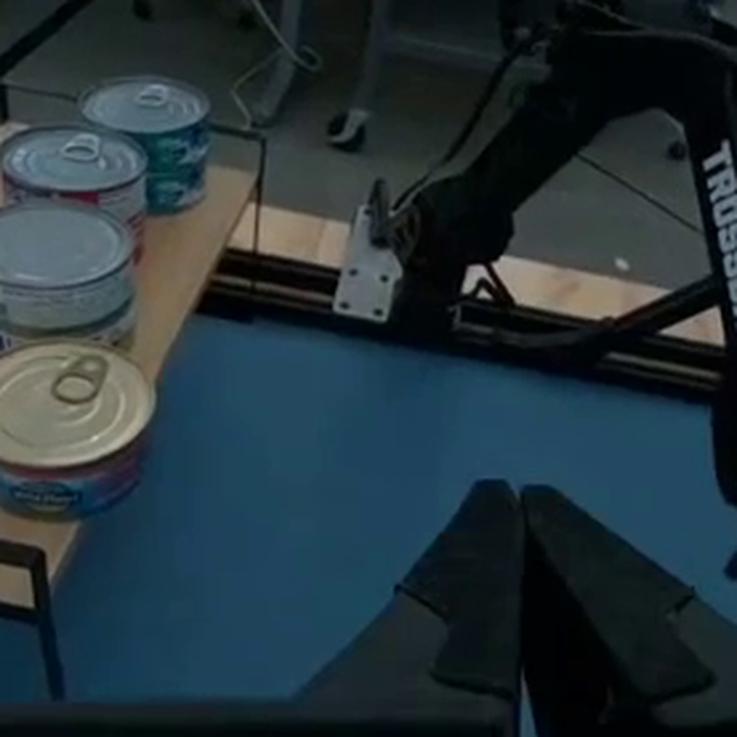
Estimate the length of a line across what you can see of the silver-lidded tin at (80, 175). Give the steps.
True span: about 9.3 cm
Endpoints: (5, 141), (146, 205)
Span in pixels = sqrt((146 - 5)^2 + (205 - 141)^2) = 155 px
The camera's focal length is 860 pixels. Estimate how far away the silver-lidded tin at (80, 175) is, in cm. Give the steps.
Depth = focal length * true span / span in pixels = 860 * 9.3 / 155 = 51.6 cm
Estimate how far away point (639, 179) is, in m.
3.128
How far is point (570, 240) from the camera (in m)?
2.716
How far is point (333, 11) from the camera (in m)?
3.671
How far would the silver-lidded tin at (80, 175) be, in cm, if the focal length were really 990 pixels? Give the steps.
Depth = focal length * true span / span in pixels = 990 * 9.3 / 155 = 59.4 cm
